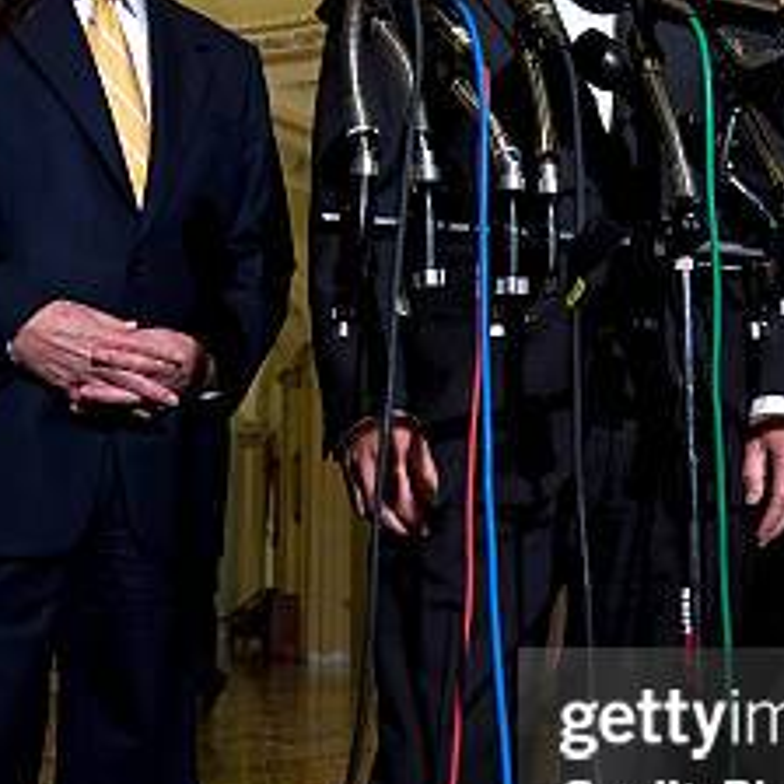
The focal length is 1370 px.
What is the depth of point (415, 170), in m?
1.144
